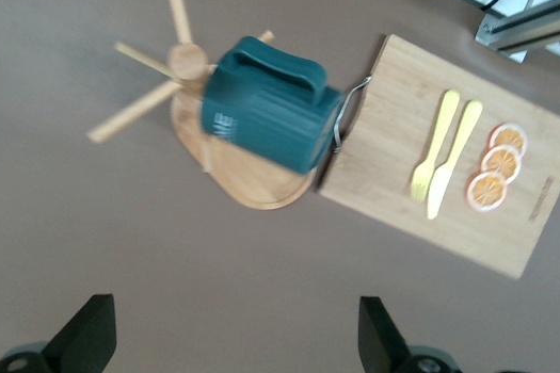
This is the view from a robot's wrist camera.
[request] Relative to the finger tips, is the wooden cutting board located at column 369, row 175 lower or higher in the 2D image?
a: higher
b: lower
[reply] a
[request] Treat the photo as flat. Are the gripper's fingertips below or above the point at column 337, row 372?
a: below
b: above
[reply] b
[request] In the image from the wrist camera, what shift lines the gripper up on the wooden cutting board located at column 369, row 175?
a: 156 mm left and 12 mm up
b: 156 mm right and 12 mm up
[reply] b
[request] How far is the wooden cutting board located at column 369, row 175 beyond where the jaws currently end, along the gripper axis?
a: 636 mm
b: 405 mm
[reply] b
